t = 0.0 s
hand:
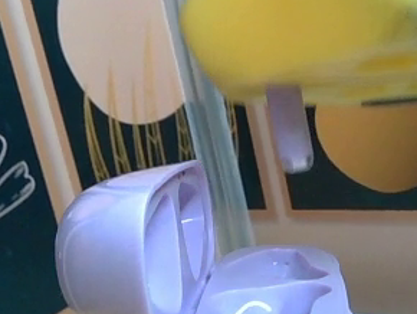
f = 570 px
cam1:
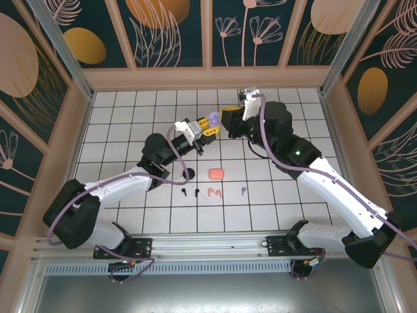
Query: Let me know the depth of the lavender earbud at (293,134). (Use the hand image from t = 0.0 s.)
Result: 9.4 cm
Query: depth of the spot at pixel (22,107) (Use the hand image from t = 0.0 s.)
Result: 62.4 cm
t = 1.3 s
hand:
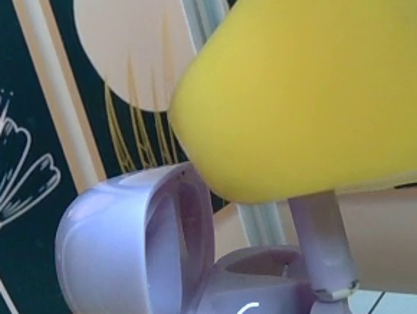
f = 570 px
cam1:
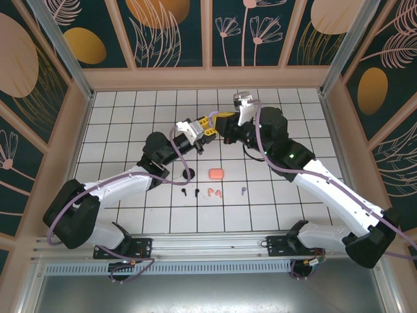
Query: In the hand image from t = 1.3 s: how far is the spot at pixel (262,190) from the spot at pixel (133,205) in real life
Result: 1.7 cm
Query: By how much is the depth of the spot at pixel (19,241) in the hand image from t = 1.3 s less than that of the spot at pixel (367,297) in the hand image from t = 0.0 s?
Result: 18.1 cm
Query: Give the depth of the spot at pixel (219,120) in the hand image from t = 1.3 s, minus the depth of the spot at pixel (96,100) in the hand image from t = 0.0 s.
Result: -63.8 cm
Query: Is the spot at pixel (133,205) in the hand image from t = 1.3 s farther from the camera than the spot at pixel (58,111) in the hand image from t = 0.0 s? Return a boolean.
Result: False
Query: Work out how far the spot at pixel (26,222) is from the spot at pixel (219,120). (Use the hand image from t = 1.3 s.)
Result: 57.4 cm
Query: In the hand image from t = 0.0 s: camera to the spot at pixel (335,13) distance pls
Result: 7.4 cm
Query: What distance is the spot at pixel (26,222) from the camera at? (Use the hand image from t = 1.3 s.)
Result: 60.2 cm
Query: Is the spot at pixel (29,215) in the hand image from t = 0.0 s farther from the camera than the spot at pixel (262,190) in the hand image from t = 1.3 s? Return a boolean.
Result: True
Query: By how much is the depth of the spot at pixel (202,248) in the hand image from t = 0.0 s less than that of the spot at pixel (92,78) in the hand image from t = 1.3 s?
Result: 59.0 cm
